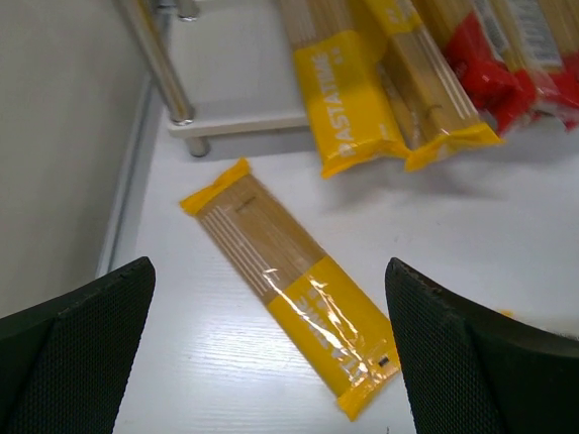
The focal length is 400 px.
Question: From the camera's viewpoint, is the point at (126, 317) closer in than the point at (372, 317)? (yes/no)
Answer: Yes.

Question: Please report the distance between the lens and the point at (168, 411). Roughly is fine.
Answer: 37 cm.

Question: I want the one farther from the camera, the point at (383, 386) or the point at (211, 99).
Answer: The point at (211, 99).

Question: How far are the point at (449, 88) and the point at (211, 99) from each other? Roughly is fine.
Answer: 24 cm.

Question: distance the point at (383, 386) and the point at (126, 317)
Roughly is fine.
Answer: 29 cm.

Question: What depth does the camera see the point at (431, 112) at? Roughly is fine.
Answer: 35 cm.

